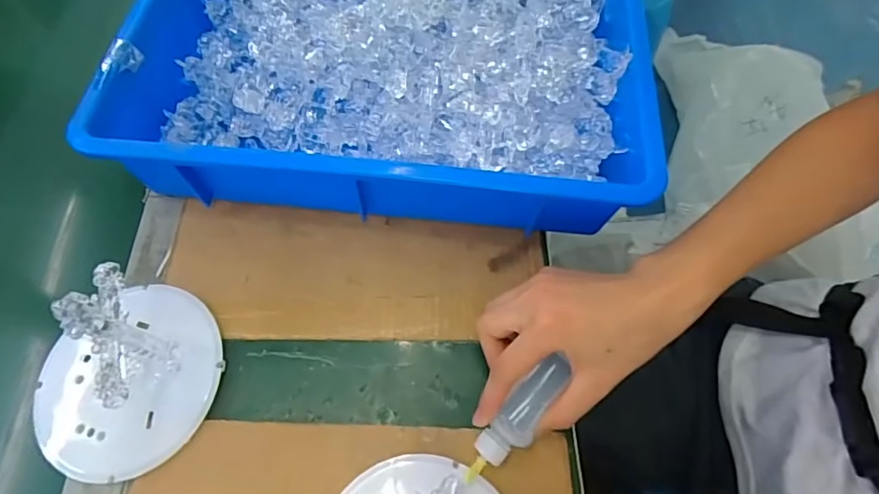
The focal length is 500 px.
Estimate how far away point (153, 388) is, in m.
0.357
